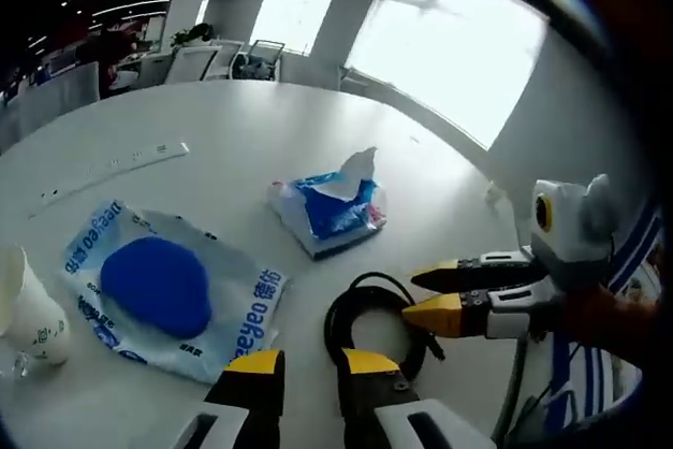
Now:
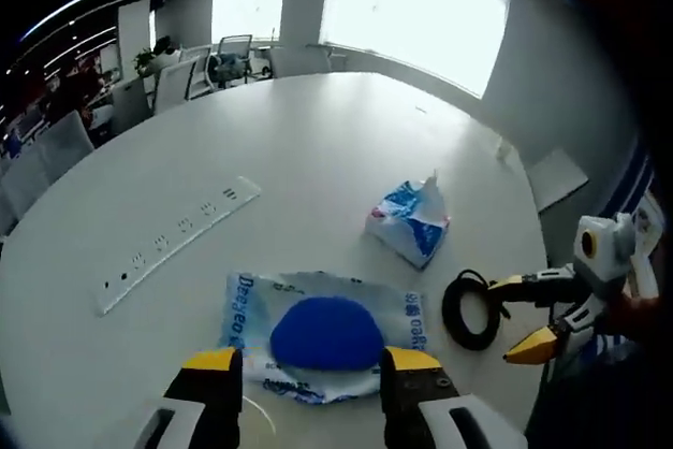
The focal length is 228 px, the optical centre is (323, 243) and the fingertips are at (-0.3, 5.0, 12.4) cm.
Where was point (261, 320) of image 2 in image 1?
[109, 245]
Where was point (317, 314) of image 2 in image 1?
[153, 254]
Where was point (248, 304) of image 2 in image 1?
[107, 227]
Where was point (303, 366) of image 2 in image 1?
[120, 303]
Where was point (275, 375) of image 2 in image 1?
[89, 296]
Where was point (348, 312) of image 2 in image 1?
[183, 263]
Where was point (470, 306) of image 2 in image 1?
[375, 326]
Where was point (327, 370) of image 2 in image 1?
[140, 319]
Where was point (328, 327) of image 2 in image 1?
[156, 270]
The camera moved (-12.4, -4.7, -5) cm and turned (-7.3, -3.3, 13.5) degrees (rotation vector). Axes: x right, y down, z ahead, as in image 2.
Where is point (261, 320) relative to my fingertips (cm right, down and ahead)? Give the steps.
Match in image 1: (109, 245)
Lens distortion: too large to triangulate
Depth ≈ 20.1 cm
Right of the camera ≈ -5.8 cm
Down from the camera ≈ 7.3 cm
Offset = (right, down, depth) − fingertips = (-5.8, 7.3, 20.1) − (-0.3, 5.0, 12.4) = (-5.5, 2.3, 7.7) cm
Between the fingers? no
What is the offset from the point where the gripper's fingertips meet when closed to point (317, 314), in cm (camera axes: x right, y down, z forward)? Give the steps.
Match in image 1: (153, 254)
Lens distortion: too large to triangulate
Depth ≈ 21.2 cm
Right of the camera ≈ -0.6 cm
Down from the camera ≈ 6.8 cm
Offset = (right, down, depth) − fingertips = (-0.6, 6.8, 21.2) − (-0.3, 5.0, 12.4) = (-0.3, 1.8, 8.8) cm
Between the fingers? no
